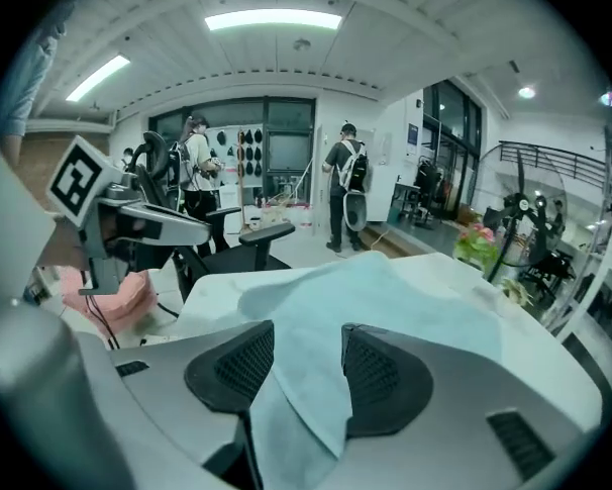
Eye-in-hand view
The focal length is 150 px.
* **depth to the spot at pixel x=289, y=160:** 276.1 cm
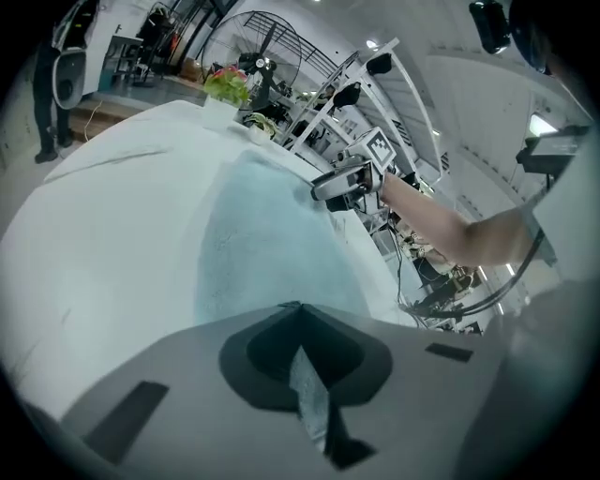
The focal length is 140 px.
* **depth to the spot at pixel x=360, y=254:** 32.0 cm
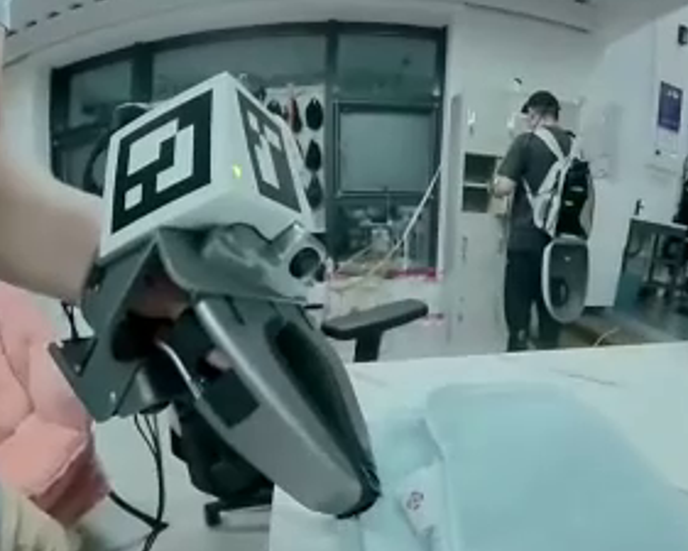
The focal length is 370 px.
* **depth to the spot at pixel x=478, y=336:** 264.4 cm
